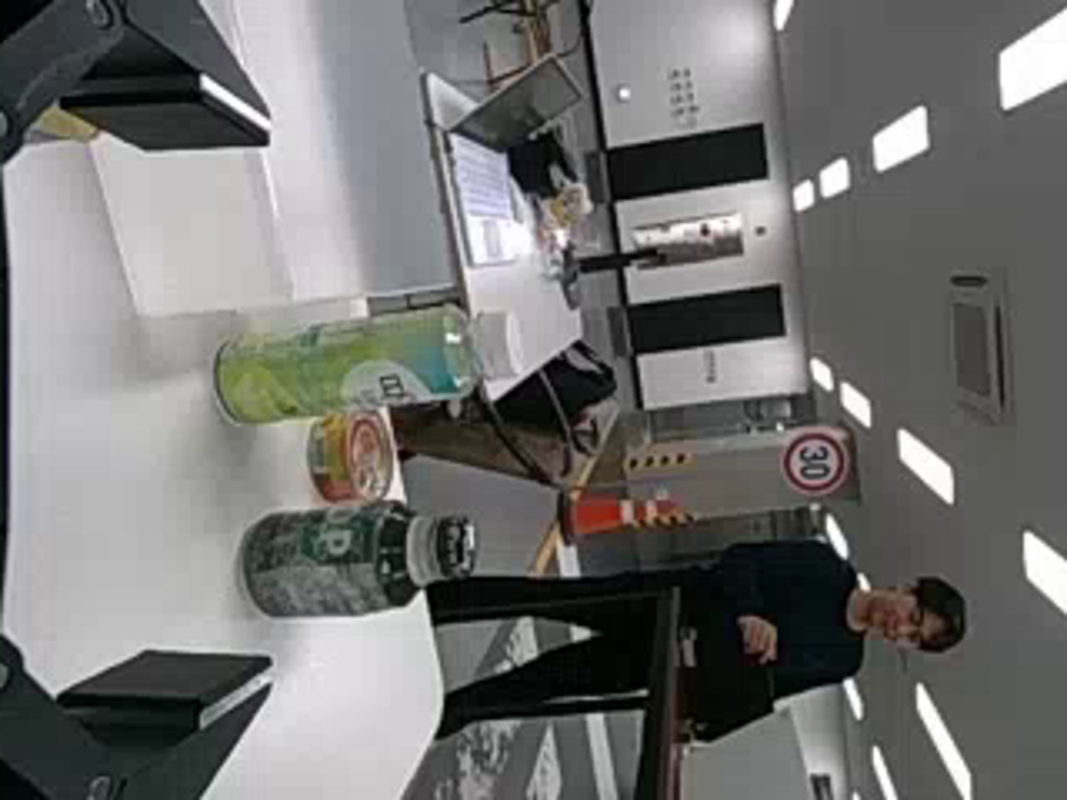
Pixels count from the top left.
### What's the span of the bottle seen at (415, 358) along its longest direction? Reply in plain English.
It's 0.181 meters long.

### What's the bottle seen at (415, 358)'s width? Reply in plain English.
Maybe 0.050 meters.

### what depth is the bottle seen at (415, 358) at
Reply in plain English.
The depth is 0.419 meters.

